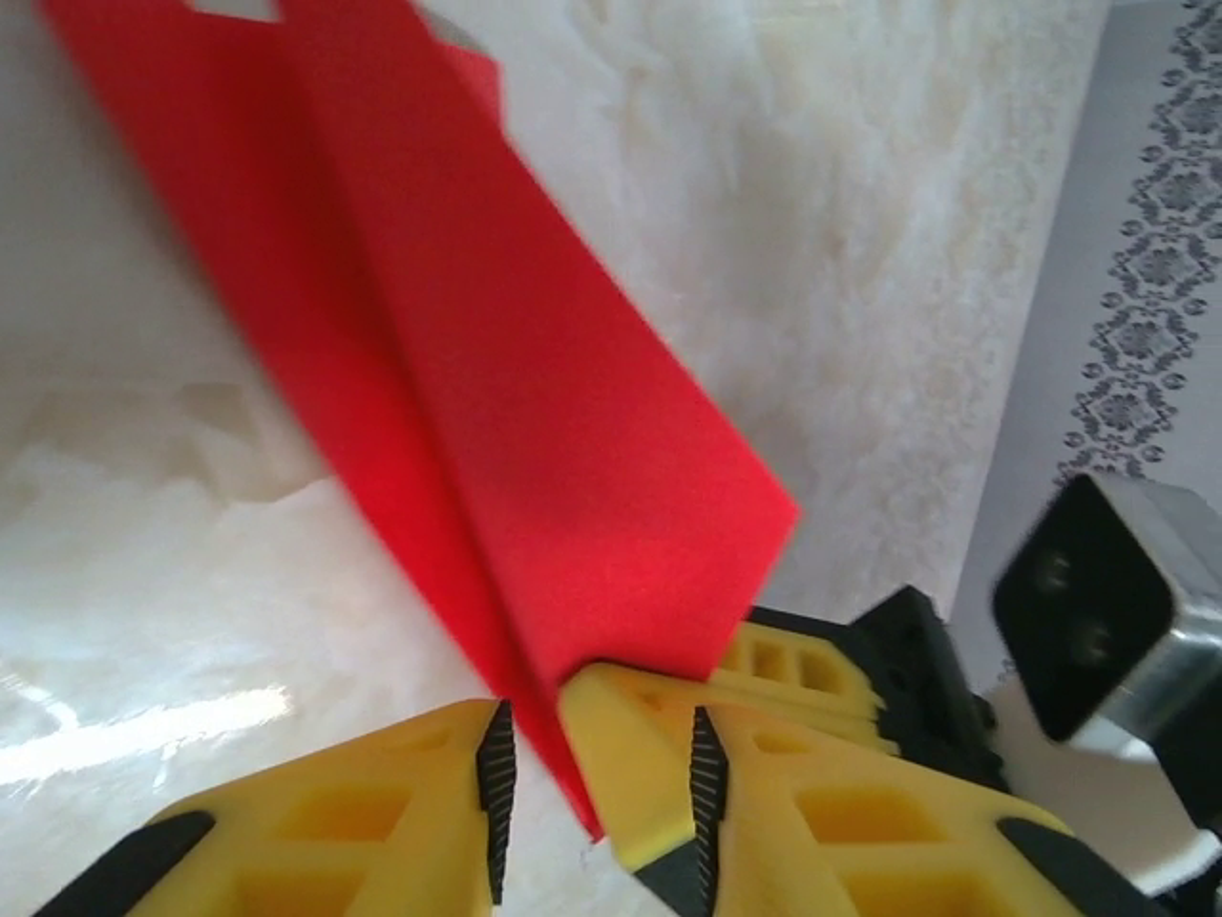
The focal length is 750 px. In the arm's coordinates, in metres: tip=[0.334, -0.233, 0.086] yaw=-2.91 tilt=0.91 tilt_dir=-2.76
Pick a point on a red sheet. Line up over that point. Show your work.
Red sheet: at (566, 497)
Where the gripper would land: (293, 571)
Error right in the picture ≈ 0.027 m
Error up in the picture ≈ 0.016 m
Picture right, in the arm's axes = (cos(yaw), sin(yaw)) = (cos(-2.91), sin(-2.91)) = (-0.973, -0.230)
Picture up, in the arm's axes = (-sin(yaw), cos(yaw)) = (0.230, -0.973)
Move = error right * picture right + error up * picture up = 0.027 * (-0.973, -0.230) + 0.016 * (0.230, -0.973) = (-0.023, -0.022) m
Goal = tip + move = (0.334, -0.233) + (-0.023, -0.022) = (0.311, -0.255) m
Distance to move = sqrt((-0.023)^2 + (-0.022)^2) = 0.032 m
Lined up before the move (within 0.02 m)? 0.032 >= 0.02, so no
